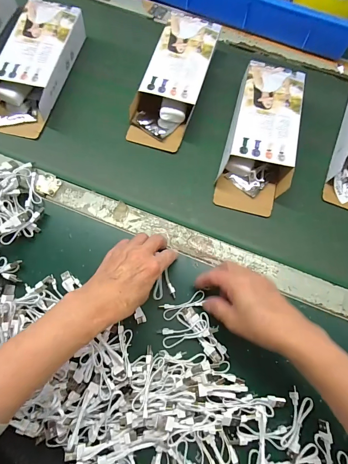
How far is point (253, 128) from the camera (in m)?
0.44
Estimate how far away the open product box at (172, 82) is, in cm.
49.9
